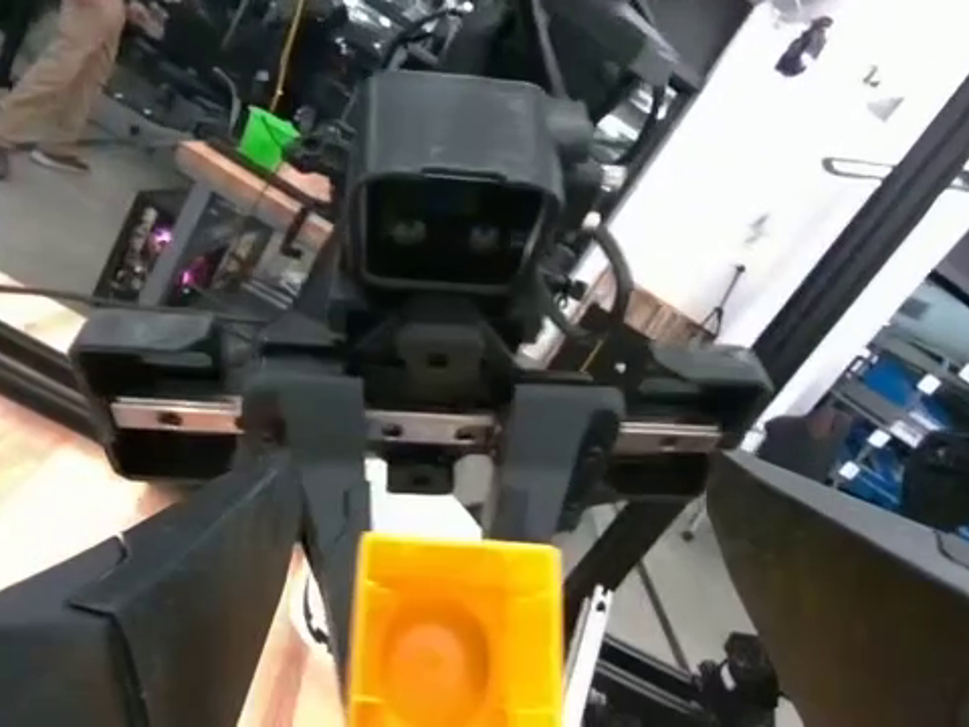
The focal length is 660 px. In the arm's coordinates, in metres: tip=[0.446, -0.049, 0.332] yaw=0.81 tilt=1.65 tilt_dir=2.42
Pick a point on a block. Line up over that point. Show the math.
Block: pixel (453, 627)
Spot straight below the gripper: below the picture
Error right in the picture ≈ 0.002 m
Error up in the picture ≈ -0.012 m, after correcting for the viewing angle (in raw pixels, the point is above the landing spot)
Picture right, in the arm's axes = (cos(yaw), sin(yaw)) = (cos(0.81), sin(0.81)) = (0.689, 0.724)
Picture up, in the arm's axes = (-sin(yaw), cos(yaw)) = (-0.724, 0.689)
Move = error right · picture right + error up · picture up = 0.002 · (0.689, 0.724) + (-0.012) · (-0.724, 0.689) = (0.010, -0.007) m
Target = tip + move = (0.446, -0.049) + (0.010, -0.007) = (0.456, -0.056) m
Length of the move = √(0.010² + (-0.007)²) = 0.012 m
Lined up before moving (within 0.02 m)? 0.012 < 0.02, so yes
